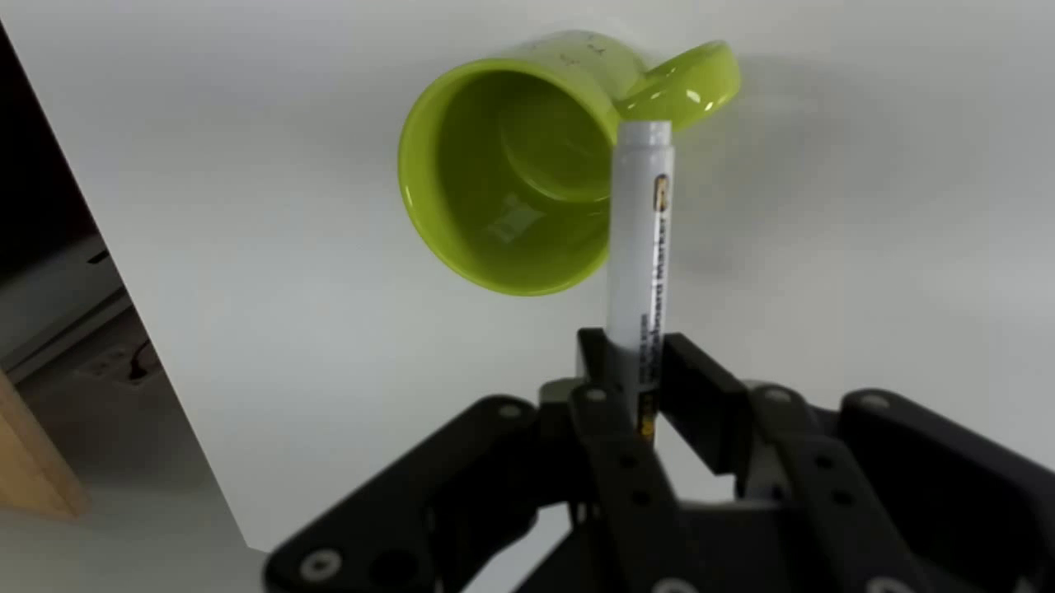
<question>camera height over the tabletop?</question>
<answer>0.282 metres</answer>
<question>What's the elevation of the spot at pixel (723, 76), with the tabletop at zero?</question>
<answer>0.070 metres</answer>
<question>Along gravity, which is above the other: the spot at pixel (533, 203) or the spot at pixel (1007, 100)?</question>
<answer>the spot at pixel (533, 203)</answer>
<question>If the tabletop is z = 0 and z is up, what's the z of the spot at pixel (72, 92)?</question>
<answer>0.000 metres</answer>
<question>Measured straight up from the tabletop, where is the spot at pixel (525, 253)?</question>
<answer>0.072 metres</answer>
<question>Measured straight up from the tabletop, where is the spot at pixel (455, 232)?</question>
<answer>0.084 metres</answer>
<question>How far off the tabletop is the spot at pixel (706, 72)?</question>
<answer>0.075 metres</answer>
